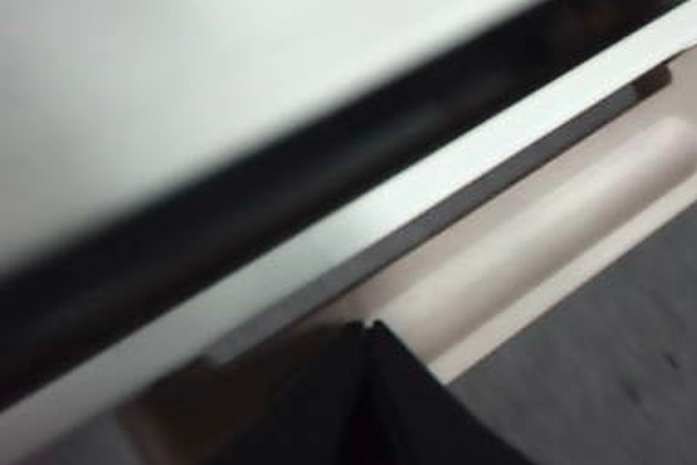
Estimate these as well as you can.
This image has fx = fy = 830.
Operator: Does the direction the gripper faces take it within 0.02 m of the handle seen at (572, 230)?
Robot: No.
Operator: Moving forward 0.015 m along where it's aimed, does the hand stay short of the handle seen at (572, 230)?
Robot: Yes.
